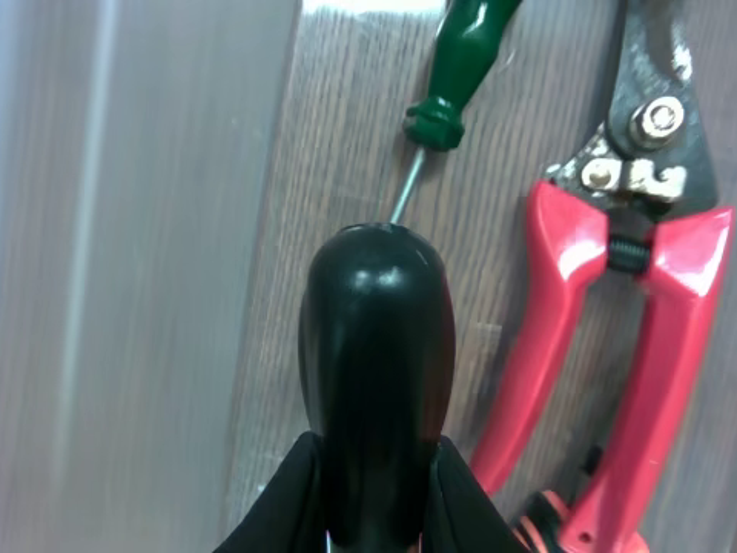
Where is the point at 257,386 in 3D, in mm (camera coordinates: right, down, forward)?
(-33, 32, 146)

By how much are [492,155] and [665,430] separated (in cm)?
8.7

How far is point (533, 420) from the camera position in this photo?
0.135 m

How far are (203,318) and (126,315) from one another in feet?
0.070

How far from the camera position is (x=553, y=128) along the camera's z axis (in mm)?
141

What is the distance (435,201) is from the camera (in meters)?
0.142

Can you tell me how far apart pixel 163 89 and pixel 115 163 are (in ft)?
0.078

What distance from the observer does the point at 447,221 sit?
14.3 centimetres

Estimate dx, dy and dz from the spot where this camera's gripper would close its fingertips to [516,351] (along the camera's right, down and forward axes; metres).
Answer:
(0.040, -0.014, 0.041)

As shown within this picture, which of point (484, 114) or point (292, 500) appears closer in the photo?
point (292, 500)

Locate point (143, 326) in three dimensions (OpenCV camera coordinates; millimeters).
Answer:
(-64, 14, 142)

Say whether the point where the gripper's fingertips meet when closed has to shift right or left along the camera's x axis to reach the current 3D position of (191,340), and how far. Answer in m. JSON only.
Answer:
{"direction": "left", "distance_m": 0.052}

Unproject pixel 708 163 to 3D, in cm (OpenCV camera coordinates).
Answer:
(9.0, -3.0, 13.0)

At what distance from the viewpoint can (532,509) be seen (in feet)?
0.506

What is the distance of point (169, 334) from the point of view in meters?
0.143

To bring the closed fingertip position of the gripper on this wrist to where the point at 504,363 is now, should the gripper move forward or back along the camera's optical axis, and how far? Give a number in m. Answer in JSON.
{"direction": "forward", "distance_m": 0.055}

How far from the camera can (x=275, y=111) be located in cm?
13.6

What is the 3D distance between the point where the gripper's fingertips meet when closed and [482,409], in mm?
66

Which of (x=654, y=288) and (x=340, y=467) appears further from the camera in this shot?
(x=654, y=288)

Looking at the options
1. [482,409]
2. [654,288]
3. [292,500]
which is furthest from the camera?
[482,409]

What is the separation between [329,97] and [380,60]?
1.7 cm

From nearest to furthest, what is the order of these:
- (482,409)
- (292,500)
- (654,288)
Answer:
1. (292,500)
2. (654,288)
3. (482,409)

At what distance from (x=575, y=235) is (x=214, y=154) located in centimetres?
9.9

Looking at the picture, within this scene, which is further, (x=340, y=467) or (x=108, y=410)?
(x=108, y=410)

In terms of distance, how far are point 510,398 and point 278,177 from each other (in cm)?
8.8

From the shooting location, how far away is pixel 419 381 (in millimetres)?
70

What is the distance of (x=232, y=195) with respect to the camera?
0.454 ft
